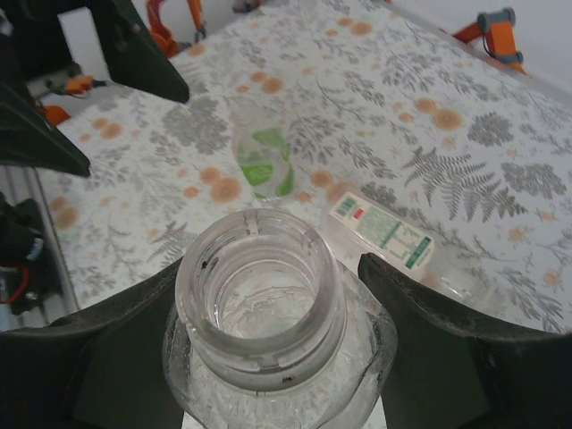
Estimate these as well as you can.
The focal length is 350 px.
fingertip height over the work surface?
278 mm
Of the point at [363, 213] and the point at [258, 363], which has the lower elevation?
the point at [363, 213]
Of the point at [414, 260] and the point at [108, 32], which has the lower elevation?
the point at [414, 260]
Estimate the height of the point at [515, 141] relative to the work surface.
0 mm
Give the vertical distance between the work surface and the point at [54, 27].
302 mm
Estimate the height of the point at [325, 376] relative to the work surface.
313 mm
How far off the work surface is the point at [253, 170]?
88 mm
